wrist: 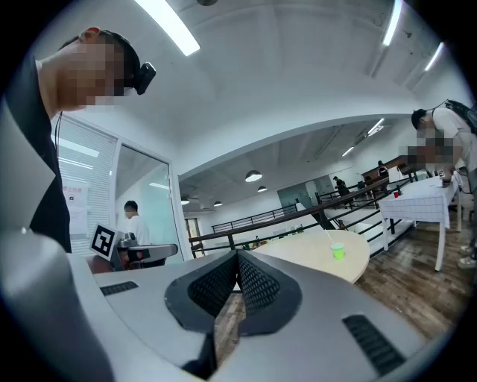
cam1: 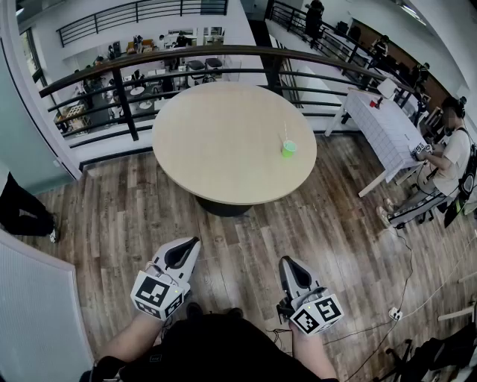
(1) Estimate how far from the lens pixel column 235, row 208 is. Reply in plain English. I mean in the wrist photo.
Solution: That's 6.85 m.
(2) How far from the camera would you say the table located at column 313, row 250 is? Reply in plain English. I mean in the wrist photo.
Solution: Roughly 0.71 m.
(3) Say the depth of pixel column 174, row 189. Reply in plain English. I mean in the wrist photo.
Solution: Somewhere near 1.76 m.
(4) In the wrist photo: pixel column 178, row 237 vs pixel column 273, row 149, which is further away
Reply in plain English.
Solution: Farther: pixel column 273, row 149
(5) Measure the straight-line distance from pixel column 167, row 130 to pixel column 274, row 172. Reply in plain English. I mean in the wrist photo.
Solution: About 6.16 m, straight-line.
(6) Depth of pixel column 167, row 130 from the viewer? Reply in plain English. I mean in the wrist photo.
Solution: Pixel column 167, row 130 sits about 1.97 m away.
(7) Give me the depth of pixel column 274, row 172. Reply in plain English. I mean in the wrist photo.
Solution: Around 6.84 m.
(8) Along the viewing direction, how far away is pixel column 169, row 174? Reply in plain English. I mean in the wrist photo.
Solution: I'd say 1.77 m.
